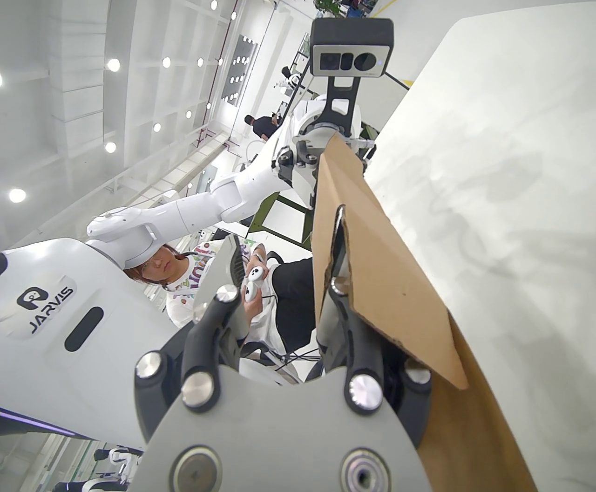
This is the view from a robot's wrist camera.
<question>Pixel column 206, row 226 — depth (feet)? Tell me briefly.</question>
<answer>Pixel column 206, row 226 sits about 1.7 ft away.</answer>
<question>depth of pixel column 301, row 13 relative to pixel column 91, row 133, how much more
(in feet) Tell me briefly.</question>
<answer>Approximately 3.2 ft.</answer>
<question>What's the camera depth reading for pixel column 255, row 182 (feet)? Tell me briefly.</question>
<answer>Close to 1.5 ft.</answer>
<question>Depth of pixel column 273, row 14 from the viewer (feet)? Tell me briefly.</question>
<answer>Depth: 16.7 ft.</answer>
